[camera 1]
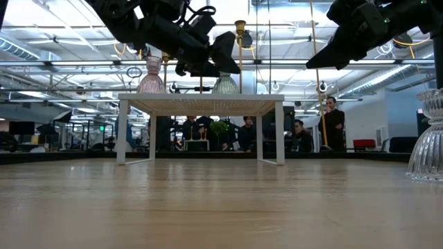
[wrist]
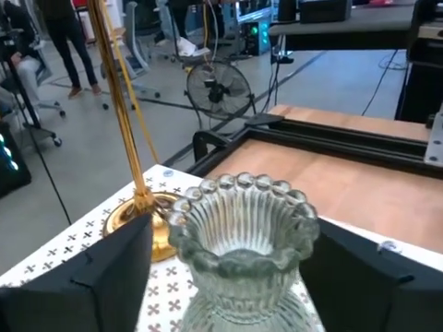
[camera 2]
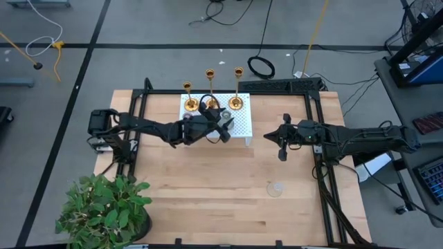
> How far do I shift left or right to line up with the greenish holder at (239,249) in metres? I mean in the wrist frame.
right: 0.007
